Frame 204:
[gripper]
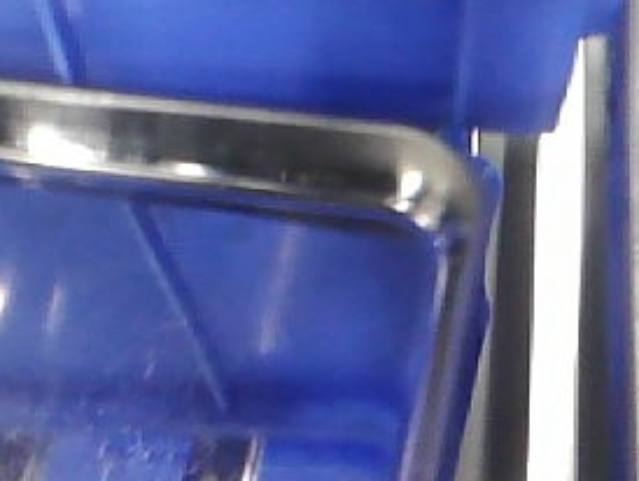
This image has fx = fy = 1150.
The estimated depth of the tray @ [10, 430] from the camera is 322 mm.
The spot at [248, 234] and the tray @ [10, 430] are 86 mm apart.
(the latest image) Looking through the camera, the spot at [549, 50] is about 284 mm away.
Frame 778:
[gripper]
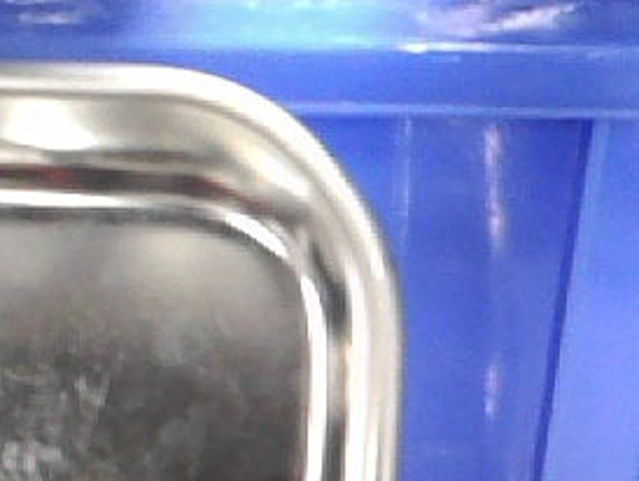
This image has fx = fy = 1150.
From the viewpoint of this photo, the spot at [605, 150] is 215 mm away.
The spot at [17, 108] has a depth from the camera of 146 mm.
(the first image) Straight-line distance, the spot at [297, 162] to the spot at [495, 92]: 54 mm.
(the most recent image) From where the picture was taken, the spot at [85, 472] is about 159 mm away.
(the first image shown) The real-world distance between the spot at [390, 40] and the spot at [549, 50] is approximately 39 mm.
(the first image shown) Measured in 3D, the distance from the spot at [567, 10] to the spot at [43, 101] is 140 mm.
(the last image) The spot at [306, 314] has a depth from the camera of 148 mm.
